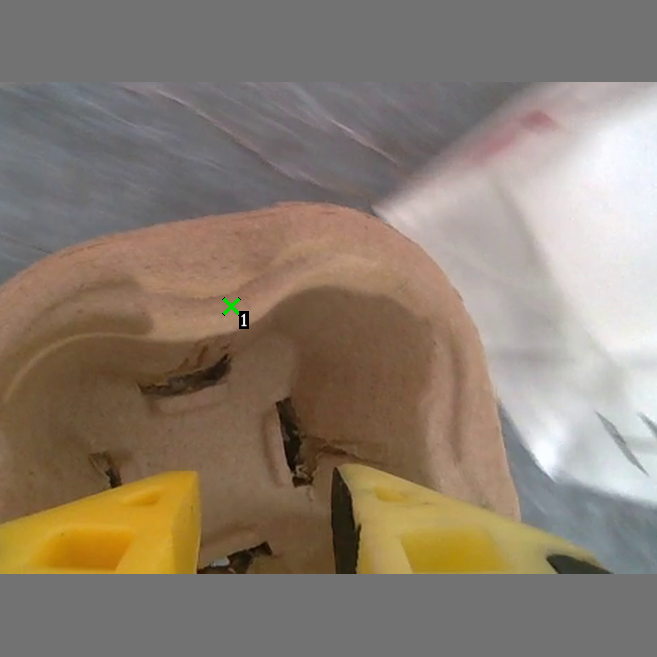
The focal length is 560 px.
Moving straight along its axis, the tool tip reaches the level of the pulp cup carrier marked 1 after 18 millimetres.
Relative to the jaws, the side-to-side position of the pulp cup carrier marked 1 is 5 millimetres left.
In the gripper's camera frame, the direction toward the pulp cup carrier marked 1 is up.
